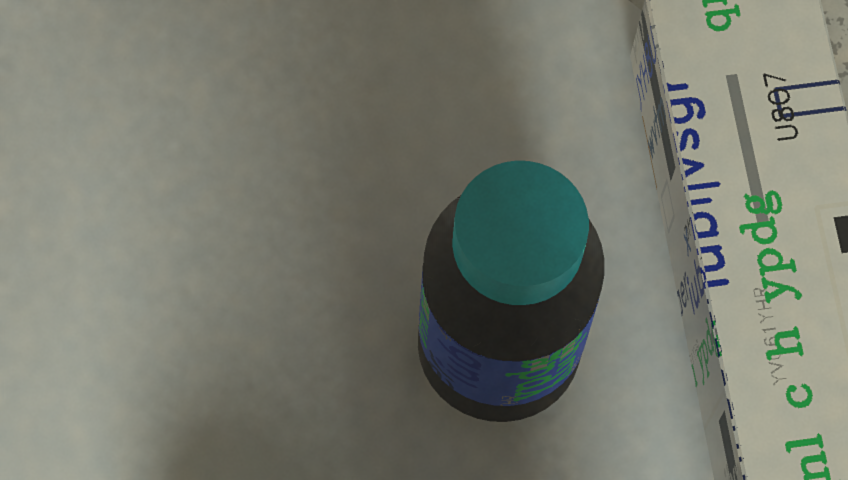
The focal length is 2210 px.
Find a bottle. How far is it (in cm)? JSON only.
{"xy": [509, 292], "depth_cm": 49.3}
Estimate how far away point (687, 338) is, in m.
0.57
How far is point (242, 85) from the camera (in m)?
0.60
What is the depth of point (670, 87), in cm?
56.1
